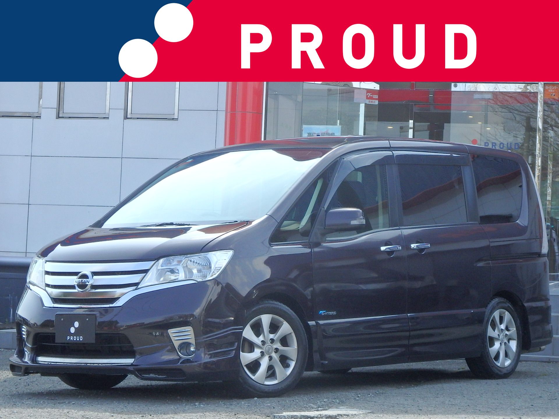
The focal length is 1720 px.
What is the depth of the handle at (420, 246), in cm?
1208.8
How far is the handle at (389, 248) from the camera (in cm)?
1166.9
